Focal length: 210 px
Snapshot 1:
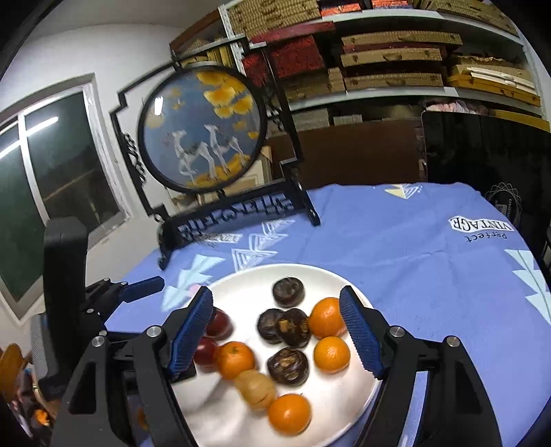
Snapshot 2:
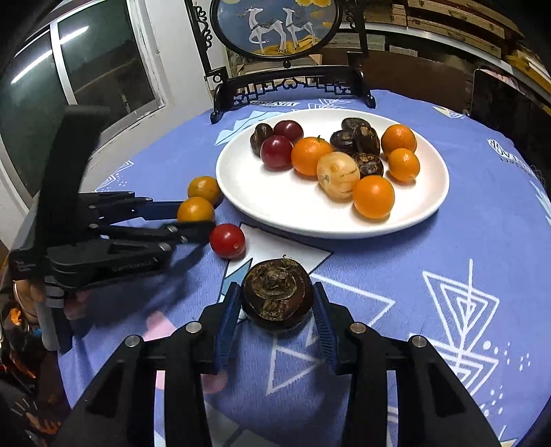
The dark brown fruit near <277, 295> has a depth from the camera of 11cm.
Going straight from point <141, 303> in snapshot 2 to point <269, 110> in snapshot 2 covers 45cm.
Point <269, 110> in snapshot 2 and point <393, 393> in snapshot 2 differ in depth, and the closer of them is point <393, 393> in snapshot 2.
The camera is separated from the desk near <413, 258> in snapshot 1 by 27cm.
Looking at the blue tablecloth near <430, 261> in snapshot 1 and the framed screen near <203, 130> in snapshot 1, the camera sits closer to the blue tablecloth.
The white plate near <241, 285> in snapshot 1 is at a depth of 30cm.
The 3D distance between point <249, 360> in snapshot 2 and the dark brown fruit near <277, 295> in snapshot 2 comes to 5cm.
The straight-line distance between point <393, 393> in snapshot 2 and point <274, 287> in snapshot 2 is 10cm.
